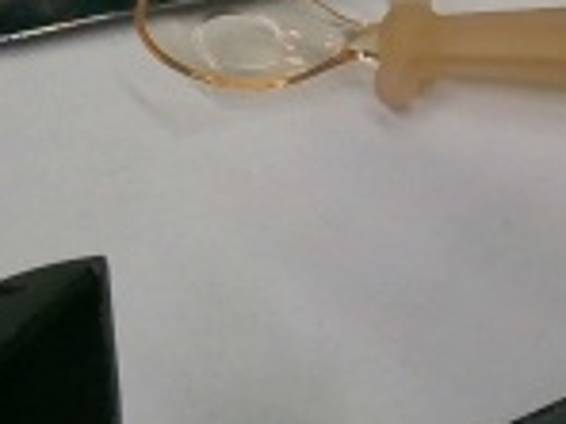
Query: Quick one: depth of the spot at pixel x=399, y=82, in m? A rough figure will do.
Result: 0.16 m
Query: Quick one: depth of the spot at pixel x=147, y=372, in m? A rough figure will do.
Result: 0.14 m
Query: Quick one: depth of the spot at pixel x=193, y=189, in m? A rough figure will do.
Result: 0.16 m
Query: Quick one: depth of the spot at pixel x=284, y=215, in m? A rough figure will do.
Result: 0.16 m
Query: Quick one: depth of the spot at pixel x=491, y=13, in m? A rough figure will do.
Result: 0.16 m
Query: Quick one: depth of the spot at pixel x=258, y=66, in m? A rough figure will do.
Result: 0.18 m
